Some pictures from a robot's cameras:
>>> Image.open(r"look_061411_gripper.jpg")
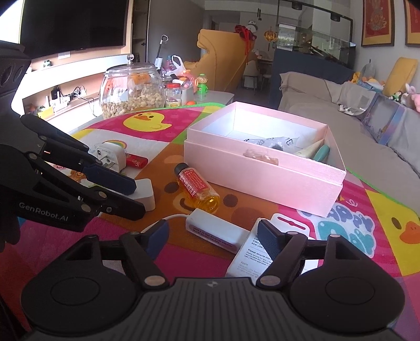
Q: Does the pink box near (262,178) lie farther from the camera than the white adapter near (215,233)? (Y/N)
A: Y
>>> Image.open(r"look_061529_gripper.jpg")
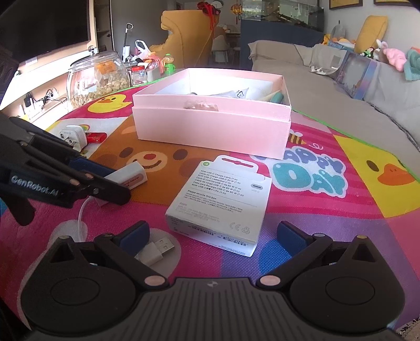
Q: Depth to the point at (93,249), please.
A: 0.073 metres
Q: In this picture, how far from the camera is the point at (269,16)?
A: 1.618 metres
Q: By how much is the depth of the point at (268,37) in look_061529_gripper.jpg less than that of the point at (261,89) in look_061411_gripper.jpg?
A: 1.904 metres
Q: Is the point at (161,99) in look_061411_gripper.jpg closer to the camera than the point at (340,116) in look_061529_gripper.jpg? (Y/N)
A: N
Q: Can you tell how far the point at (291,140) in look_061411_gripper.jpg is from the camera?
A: 0.296 metres
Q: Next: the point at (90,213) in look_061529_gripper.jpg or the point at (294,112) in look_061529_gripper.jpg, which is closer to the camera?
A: The point at (90,213) in look_061529_gripper.jpg
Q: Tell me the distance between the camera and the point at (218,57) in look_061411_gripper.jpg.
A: 1.722 metres
